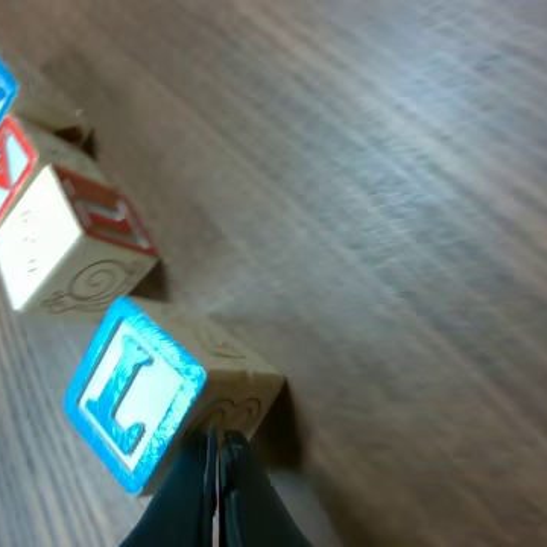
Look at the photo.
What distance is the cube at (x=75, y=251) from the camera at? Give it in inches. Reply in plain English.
Measured from the camera, the cube at (x=75, y=251) is 4.8 inches away.
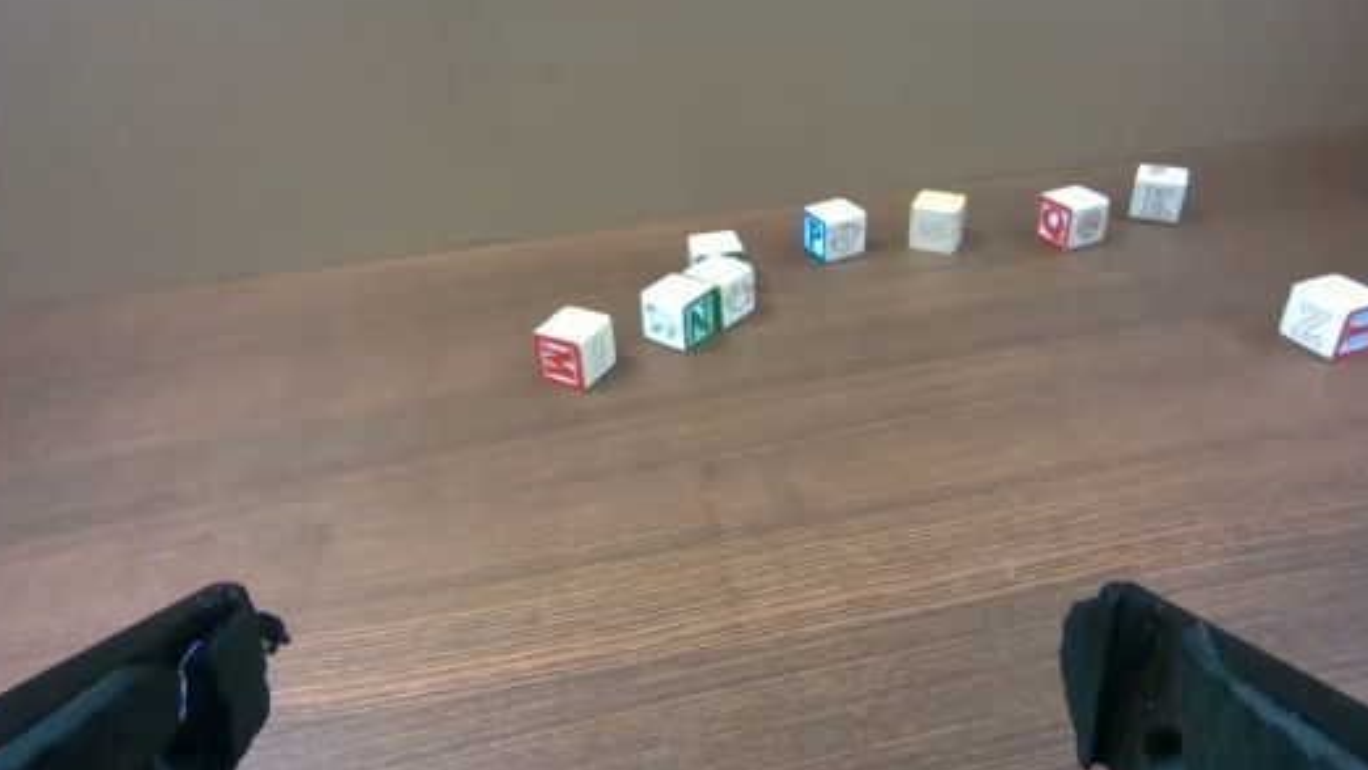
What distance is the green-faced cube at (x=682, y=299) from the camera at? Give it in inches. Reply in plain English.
Measured from the camera, the green-faced cube at (x=682, y=299) is 18.2 inches away.
